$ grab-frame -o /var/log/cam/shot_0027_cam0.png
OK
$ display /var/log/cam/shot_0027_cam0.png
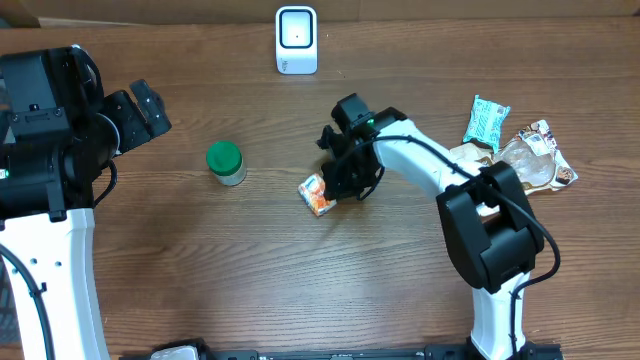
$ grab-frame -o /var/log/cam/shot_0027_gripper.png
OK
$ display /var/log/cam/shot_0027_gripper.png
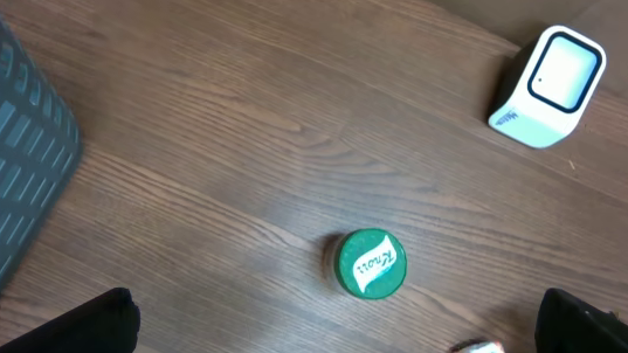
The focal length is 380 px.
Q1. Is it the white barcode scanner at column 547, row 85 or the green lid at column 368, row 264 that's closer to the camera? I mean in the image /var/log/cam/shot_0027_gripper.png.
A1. the green lid

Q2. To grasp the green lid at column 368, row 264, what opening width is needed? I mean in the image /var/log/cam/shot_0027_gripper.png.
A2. approx. 0.068 meters

